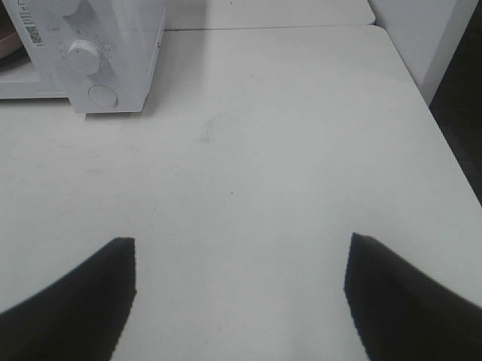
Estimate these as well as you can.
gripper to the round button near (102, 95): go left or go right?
Left.
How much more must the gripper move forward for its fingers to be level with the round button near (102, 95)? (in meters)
Around 0.400m forward.
